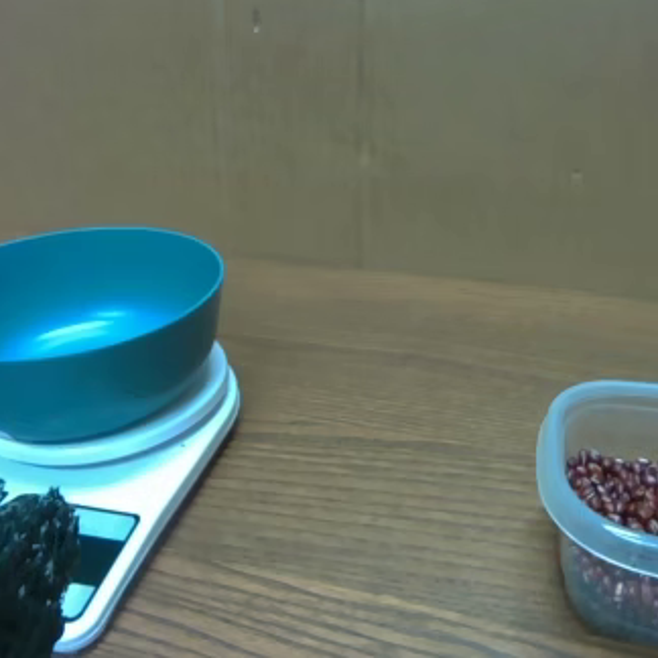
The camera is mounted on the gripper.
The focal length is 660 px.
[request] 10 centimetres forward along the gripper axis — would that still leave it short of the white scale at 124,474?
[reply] Yes
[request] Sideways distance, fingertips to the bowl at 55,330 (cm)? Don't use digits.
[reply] Twenty-two centimetres to the left
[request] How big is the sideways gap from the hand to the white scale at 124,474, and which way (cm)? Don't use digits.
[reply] Fourteen centimetres to the left
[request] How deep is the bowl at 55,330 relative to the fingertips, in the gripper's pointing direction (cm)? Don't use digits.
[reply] Thirty centimetres
